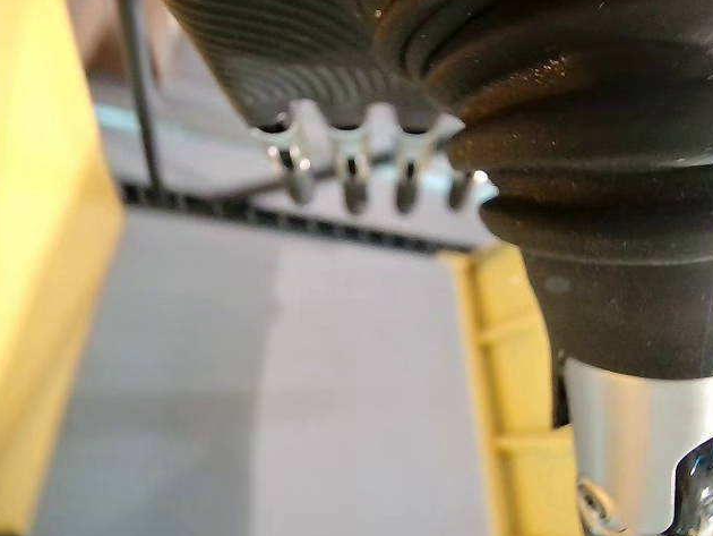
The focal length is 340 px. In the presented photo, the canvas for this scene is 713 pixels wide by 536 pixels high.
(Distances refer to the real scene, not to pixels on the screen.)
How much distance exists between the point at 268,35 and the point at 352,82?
2.2cm

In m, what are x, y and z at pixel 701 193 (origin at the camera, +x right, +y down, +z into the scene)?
(0.050, -0.011, 0.048)

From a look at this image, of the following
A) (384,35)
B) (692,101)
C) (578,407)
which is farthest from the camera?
(578,407)

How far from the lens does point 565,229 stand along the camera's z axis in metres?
0.060

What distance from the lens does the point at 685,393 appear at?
68 mm

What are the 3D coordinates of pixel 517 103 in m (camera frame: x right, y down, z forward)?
(0.029, -0.029, 0.061)

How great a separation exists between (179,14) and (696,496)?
0.175 m

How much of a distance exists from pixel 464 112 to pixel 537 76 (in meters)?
0.019

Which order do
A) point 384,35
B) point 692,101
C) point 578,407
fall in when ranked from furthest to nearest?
point 578,407
point 384,35
point 692,101

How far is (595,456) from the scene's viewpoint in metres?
0.092

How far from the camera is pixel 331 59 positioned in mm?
81

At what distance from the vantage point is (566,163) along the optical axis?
2.07 inches

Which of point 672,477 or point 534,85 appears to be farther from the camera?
point 672,477

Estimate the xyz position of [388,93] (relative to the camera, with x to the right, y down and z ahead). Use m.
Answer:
(0.009, -0.046, 0.092)

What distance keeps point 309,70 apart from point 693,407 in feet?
0.377

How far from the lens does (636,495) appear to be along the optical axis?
0.294 feet

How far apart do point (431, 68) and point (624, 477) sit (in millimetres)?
116

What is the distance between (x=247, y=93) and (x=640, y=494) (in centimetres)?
15.5

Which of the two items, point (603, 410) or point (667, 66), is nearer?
point (667, 66)

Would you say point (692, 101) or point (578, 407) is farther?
point (578, 407)

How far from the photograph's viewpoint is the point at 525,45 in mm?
53

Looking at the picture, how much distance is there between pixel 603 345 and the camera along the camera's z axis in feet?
0.245

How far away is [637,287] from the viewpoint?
0.062m
